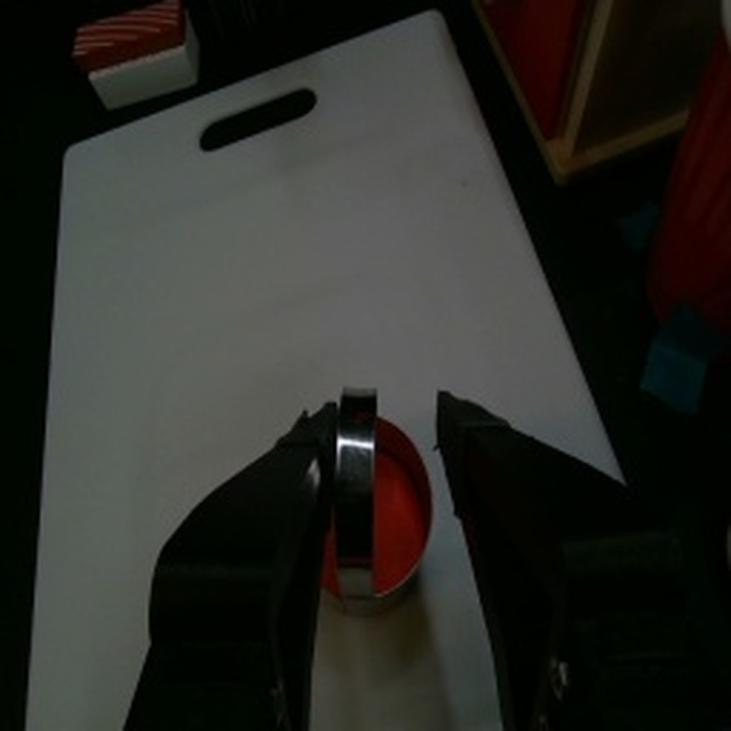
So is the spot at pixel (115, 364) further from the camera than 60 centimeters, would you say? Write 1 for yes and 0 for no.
0
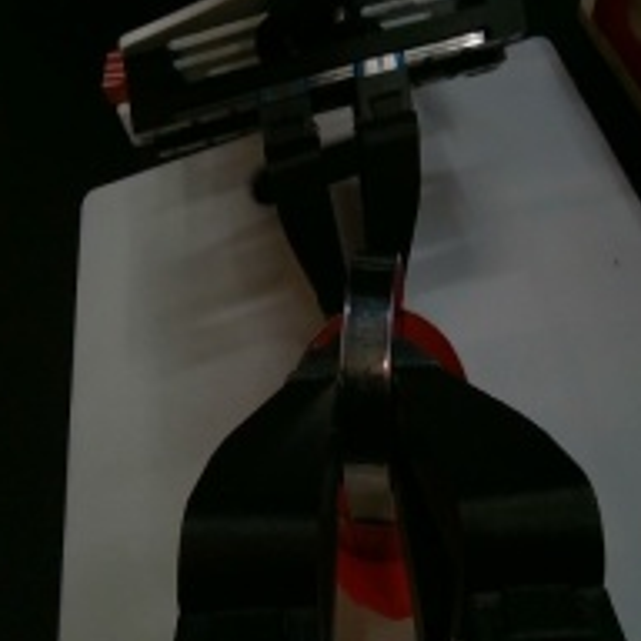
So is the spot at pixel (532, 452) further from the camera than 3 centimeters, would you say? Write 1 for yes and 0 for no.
1
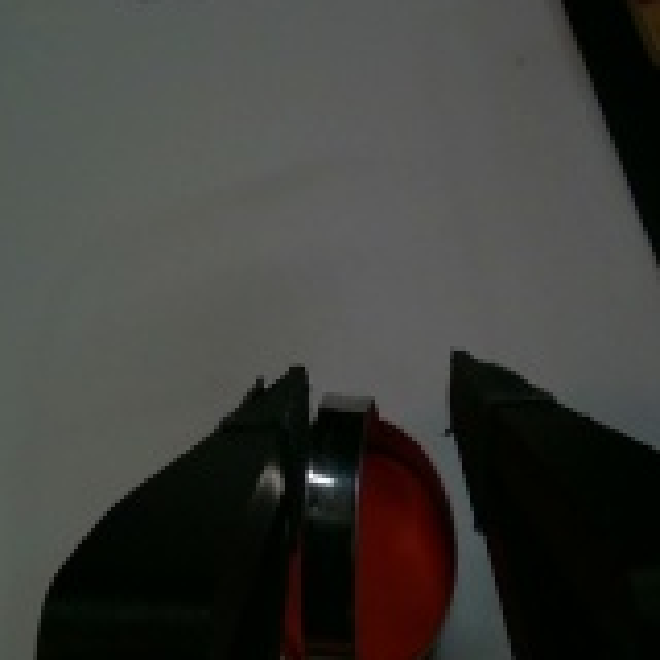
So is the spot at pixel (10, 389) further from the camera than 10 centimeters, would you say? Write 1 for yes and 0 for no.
1
